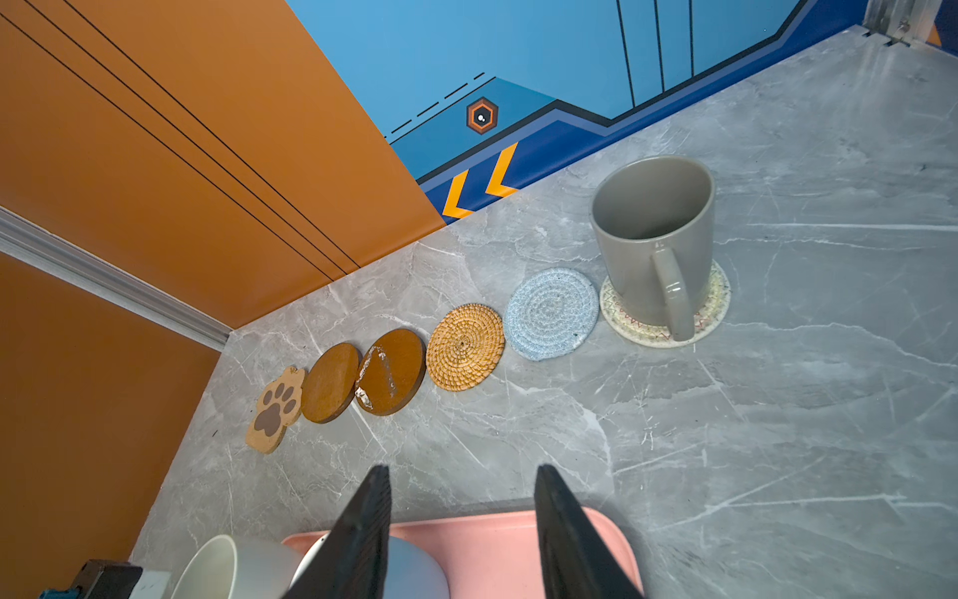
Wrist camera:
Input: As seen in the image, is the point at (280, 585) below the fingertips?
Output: Yes.
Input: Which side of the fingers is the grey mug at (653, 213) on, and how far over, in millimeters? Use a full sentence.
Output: The left/right displacement of the grey mug at (653, 213) relative to the tool tip is 158 mm right.
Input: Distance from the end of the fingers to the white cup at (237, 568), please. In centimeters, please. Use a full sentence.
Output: The Euclidean distance from the gripper fingertips to the white cup at (237, 568) is 30.1 cm.
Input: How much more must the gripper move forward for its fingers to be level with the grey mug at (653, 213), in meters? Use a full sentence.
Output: The gripper's remaining advance to be level with the grey mug at (653, 213) is 0.213 m.
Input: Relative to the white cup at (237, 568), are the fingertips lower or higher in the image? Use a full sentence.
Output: The fingertips are higher in the image.
